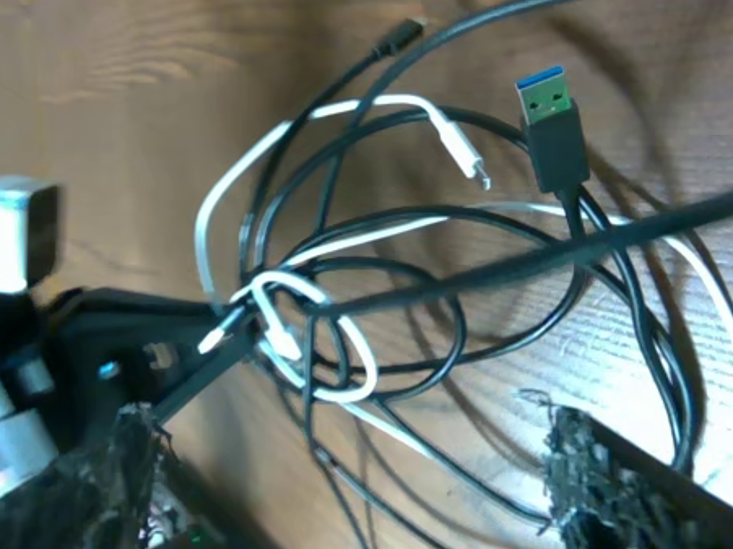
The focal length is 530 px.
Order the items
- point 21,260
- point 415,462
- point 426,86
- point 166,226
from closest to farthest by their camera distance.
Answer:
point 21,260
point 426,86
point 415,462
point 166,226

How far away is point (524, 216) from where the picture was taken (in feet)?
0.745

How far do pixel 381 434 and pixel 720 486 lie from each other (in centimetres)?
17.1

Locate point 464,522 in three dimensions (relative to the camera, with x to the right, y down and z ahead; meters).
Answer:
(0.050, 0.128, 0.276)

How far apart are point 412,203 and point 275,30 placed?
0.157 metres

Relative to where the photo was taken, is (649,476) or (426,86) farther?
(426,86)

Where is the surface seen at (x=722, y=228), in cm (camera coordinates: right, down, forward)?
(11.6, -1.5, 17.7)

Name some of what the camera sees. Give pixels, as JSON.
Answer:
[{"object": "rigid USB plug", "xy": [556, 134]}]

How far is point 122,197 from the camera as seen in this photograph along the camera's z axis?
0.565m

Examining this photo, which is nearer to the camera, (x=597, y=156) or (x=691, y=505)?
(x=691, y=505)

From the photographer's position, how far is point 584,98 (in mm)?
202

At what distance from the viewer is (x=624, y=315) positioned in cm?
20.3

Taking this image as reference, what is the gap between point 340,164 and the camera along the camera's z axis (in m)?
0.303

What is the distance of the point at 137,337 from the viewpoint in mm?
223

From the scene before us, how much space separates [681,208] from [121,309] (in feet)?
0.753

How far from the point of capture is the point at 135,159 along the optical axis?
524 millimetres

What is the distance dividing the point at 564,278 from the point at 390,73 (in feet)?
0.411

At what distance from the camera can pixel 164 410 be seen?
0.766 feet
